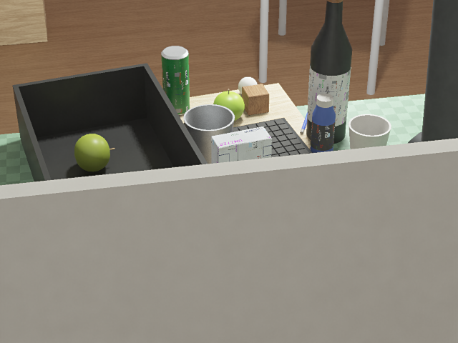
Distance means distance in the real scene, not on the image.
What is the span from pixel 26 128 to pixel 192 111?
0.976 feet

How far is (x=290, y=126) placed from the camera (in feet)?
6.093

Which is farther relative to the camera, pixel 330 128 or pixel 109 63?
pixel 109 63

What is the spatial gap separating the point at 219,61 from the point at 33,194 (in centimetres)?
271.1

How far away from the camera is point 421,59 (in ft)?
11.468

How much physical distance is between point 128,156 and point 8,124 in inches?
56.72

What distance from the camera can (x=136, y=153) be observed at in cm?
179.6

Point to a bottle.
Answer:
[323,124]

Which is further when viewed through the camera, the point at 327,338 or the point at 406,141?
the point at 406,141

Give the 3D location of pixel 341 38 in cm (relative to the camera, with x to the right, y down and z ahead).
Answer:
(20.3, -24.1, 172.0)

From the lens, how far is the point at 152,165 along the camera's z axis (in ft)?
5.789

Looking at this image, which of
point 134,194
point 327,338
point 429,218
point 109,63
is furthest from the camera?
point 109,63

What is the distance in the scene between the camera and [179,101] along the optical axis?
1.892 m

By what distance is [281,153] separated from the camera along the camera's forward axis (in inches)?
69.71

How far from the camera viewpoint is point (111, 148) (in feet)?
5.946

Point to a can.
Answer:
(176, 77)

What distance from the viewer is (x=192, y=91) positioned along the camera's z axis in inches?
130.12

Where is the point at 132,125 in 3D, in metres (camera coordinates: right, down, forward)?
(-0.190, -0.091, 1.880)

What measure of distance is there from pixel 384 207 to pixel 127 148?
99.1 centimetres
